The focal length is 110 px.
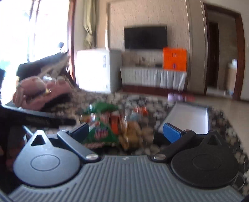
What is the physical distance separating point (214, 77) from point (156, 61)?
6.958ft

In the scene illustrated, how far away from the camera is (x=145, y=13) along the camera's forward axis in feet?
6.498

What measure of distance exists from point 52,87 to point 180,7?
2.566 meters

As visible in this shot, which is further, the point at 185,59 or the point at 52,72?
the point at 185,59

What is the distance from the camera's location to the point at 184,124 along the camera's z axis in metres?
0.413

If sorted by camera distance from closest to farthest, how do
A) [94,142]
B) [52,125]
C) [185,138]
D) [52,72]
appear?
[185,138] → [52,125] → [94,142] → [52,72]

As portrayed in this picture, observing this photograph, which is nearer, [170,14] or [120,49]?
[170,14]

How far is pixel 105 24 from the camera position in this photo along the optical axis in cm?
236.0

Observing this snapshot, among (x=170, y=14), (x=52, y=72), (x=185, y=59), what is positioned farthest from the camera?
(x=170, y=14)

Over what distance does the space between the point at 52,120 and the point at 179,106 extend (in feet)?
1.735

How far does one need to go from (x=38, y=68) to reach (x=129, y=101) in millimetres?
1016

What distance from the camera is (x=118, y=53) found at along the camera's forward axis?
223.8 centimetres

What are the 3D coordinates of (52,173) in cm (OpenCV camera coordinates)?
(-3.4, 3.6, 3.6)

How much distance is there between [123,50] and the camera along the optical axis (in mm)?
2422

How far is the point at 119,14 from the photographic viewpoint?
2.176m

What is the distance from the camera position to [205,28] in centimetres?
158.8

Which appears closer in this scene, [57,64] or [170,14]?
[57,64]

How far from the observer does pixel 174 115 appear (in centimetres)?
48.1

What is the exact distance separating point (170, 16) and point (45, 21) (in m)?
2.475

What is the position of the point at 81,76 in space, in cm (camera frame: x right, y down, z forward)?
(-94.5, -40.1, 231.5)

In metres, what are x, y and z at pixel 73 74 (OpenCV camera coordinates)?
(-1.199, -0.483, 2.394)

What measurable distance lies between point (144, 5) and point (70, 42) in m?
1.782

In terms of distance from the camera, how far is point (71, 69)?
2.341 m
